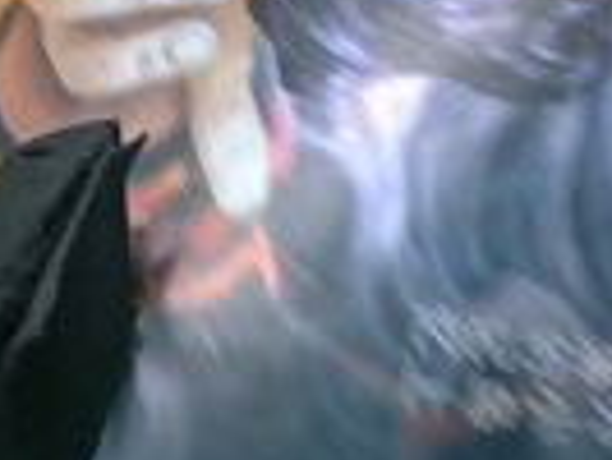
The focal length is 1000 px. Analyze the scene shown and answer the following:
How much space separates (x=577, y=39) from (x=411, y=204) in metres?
0.030

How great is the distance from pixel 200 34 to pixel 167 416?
5.2 centimetres

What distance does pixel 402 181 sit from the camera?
0.117m

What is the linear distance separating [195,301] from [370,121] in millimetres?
36

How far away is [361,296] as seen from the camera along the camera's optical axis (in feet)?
0.305

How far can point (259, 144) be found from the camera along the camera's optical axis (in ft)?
0.393

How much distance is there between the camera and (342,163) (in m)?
0.118

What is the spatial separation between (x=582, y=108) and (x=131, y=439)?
64 millimetres

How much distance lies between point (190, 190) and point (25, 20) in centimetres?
3.5

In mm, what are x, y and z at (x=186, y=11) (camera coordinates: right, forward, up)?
(-15, 126, 28)

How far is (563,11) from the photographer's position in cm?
12.2

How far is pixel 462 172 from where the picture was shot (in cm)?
11.7

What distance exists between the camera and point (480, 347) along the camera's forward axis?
0.091 metres

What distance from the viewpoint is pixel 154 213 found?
111 mm

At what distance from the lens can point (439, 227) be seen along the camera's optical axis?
0.114 meters

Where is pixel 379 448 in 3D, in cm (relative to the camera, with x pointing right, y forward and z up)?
(0.7, 8.9, -1.9)

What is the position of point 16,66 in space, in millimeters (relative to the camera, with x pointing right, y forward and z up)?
(-37, 126, 21)
